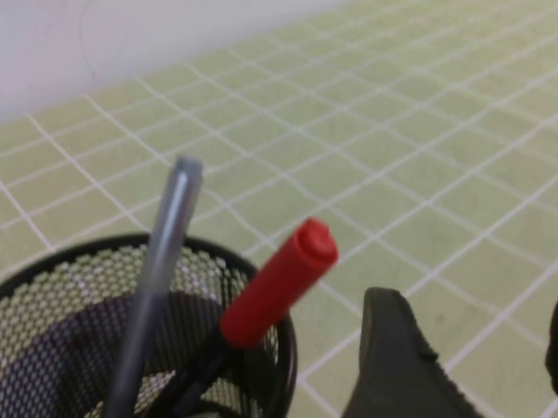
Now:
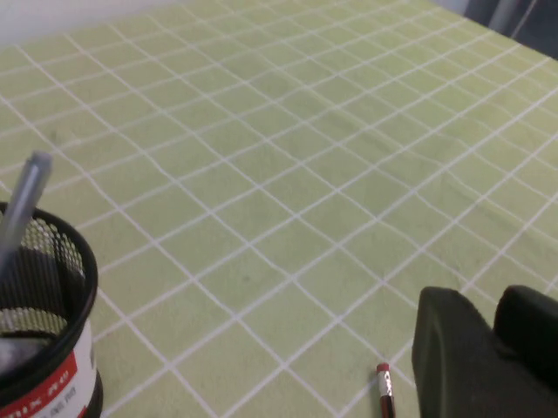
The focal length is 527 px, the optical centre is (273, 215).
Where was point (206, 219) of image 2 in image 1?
[370, 247]
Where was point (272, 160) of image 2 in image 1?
[436, 171]
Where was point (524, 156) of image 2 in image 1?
out of view
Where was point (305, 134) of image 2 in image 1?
[469, 137]
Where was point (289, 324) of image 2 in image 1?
[514, 379]
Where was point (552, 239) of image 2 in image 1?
out of view
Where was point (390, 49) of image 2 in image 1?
[544, 36]
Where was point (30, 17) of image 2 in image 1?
[148, 50]
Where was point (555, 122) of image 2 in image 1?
out of view
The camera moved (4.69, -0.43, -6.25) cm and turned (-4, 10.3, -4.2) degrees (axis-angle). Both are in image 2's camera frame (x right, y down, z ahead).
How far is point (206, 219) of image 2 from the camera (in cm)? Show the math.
Match in image 1: (370, 247)
Lens distortion: small
Corrected for the turn = (370, 247) rotated by (4, -10.3, 4.2) degrees = (273, 213)
Parallax in x = 273 − 206 = 67 px
Pixels from centre = 273 − 273 = 0 px
Depth = (focal length × move right − pixels from centre × move ahead) / parallax = (527 × 4.69 − 0 × (-6.25)) / 67 = (2471.63 − 0) / 67 = 2471.63 / 67 = 36.9 cm
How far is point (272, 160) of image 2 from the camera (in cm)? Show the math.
Match in image 1: (436, 171)
Lens distortion: small
Corrected for the turn = (436, 171) rotated by (4, -10.3, 4.2) degrees = (341, 144)
Parallax in x = 341 − 272 = 69 px
Pixels from centre = 341 − 273 = 68 px
Depth = (focal length × move right − pixels from centre × move ahead) / parallax = (527 × 4.69 − 68 × (-6.25)) / 69 = (2471.63 − (-425)) / 69 = 2896.63 / 69 = 42.0 cm
